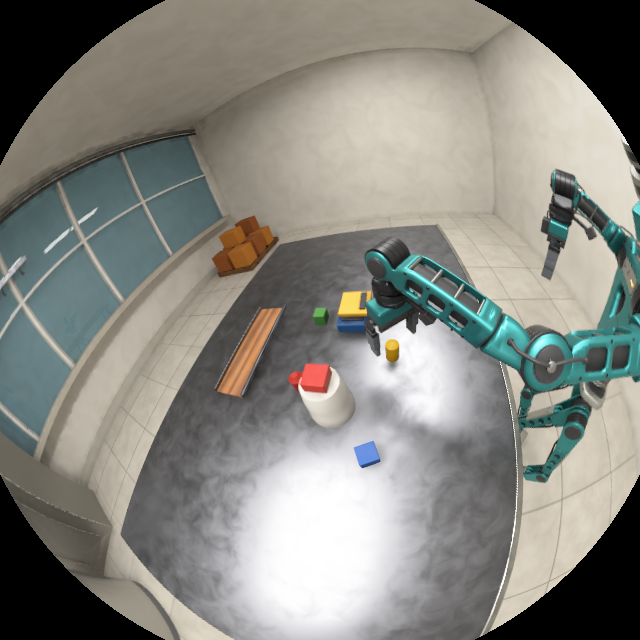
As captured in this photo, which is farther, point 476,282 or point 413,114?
point 413,114

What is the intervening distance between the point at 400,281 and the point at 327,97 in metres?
4.173

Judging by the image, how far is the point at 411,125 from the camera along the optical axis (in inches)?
89.95

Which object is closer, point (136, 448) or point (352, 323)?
point (352, 323)

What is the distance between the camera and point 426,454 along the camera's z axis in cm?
35.4

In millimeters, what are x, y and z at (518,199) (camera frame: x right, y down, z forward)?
(3077, -1868, 1903)

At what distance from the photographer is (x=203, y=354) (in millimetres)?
805

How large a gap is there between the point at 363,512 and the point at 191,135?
18.505ft

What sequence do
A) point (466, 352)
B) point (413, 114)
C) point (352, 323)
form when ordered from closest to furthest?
1. point (466, 352)
2. point (352, 323)
3. point (413, 114)

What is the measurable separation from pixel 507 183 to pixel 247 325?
428.4 centimetres

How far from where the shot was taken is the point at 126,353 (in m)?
2.198

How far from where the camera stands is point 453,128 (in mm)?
2053

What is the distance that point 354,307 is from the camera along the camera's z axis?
0.650 meters

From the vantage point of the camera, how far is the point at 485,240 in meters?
2.311

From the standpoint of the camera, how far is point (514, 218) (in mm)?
2189

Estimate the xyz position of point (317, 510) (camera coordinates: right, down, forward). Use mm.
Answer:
(-5, 401, 325)

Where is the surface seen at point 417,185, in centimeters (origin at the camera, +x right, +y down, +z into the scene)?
(176.3, -243.3, 306.3)

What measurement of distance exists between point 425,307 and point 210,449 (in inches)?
25.40

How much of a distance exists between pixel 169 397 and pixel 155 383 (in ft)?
1.601

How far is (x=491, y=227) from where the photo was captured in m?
2.545

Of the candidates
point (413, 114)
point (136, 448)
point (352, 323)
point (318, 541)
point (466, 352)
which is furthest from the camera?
point (413, 114)

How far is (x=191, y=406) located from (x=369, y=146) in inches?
163.64

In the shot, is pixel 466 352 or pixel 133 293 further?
pixel 133 293
